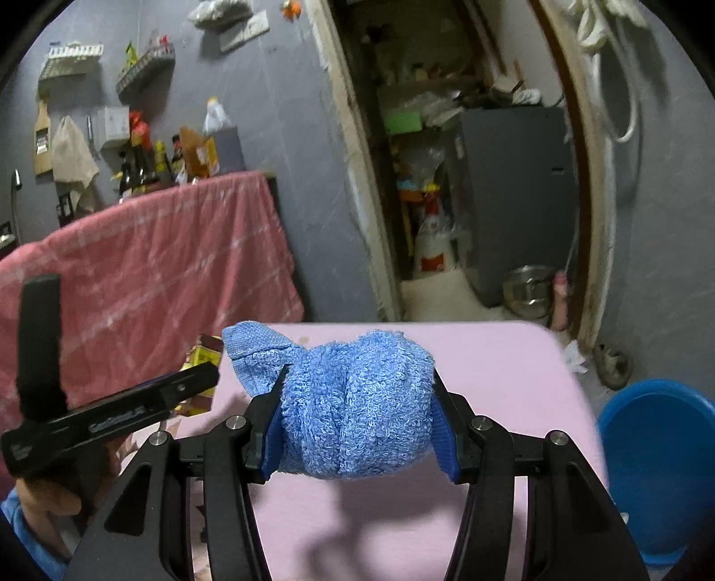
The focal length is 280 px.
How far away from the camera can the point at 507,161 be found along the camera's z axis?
2.727 ft

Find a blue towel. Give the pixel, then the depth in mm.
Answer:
[354, 402], 87 mm

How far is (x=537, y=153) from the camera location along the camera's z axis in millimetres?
786

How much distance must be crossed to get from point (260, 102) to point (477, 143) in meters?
0.756

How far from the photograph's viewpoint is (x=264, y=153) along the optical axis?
661 mm

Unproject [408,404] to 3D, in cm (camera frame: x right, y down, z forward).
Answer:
(1.8, 3.6, 8.7)

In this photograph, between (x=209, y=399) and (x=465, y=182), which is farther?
(x=465, y=182)

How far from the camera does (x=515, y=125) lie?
75.9 cm

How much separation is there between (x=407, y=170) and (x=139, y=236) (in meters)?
1.662

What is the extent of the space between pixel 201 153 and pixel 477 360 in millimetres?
753

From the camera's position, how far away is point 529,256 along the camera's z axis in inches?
38.23

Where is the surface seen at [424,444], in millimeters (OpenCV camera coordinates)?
(24, 51, 84)

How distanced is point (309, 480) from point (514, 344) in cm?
23.1

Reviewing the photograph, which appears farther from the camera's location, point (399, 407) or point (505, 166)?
point (505, 166)

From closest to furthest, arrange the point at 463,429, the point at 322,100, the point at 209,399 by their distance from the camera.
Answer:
the point at 463,429, the point at 209,399, the point at 322,100

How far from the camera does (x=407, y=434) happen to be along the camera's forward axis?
0.082 meters

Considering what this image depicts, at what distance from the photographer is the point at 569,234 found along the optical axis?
2.890 ft

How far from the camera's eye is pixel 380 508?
0.139 meters
